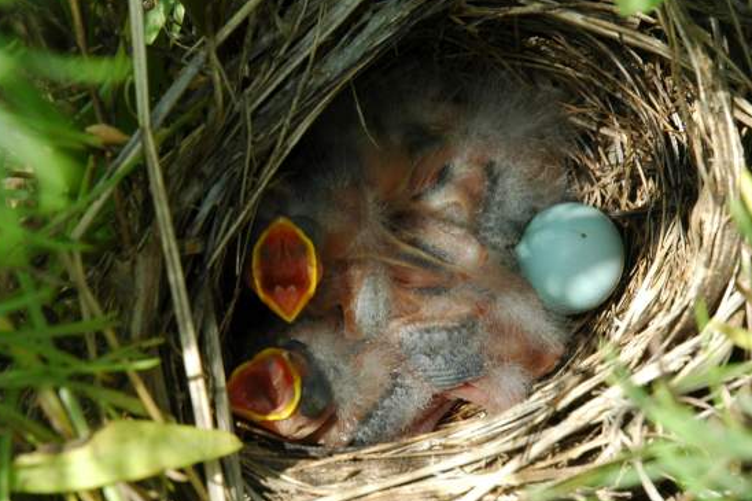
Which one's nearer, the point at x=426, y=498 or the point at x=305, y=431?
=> The point at x=426, y=498
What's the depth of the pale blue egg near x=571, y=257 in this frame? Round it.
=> 25 cm
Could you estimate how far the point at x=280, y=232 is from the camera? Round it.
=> 26 cm
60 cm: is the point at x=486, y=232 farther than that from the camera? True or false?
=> False
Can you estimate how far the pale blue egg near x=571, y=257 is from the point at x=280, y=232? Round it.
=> 5 cm
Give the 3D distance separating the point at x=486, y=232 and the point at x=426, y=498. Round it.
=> 7 cm
